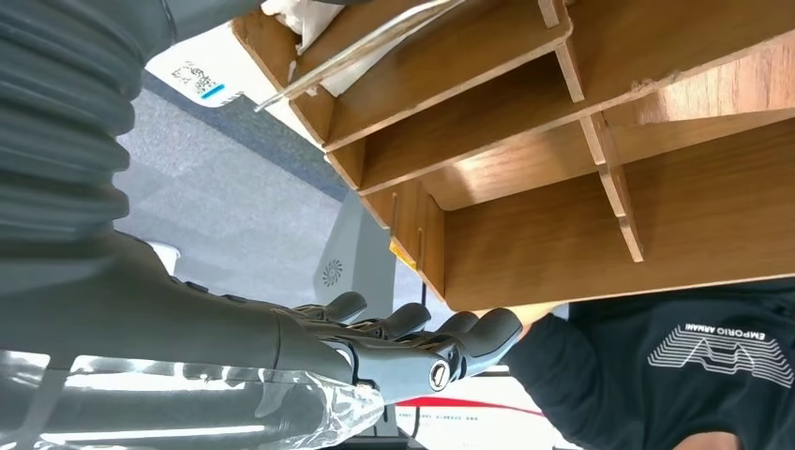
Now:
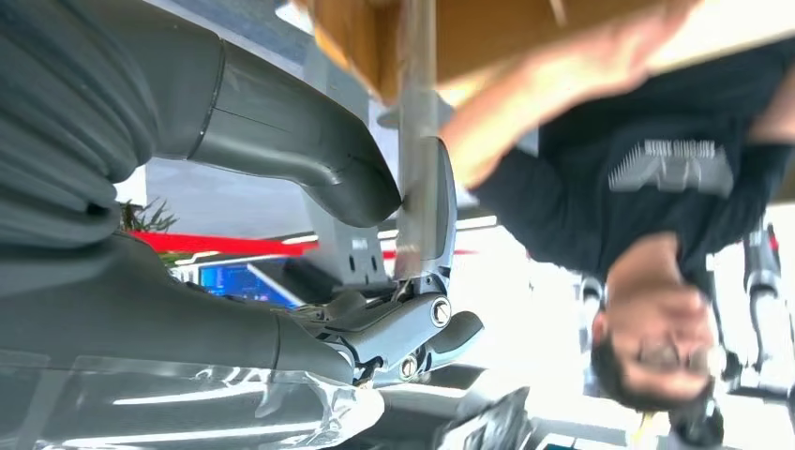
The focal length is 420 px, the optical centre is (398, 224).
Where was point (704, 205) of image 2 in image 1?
[762, 398]
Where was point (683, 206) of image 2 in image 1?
[739, 393]
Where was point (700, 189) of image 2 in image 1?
[755, 373]
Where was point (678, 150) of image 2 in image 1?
[723, 331]
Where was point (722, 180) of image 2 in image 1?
[778, 364]
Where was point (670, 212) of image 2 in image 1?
[724, 399]
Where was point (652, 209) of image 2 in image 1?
[700, 395]
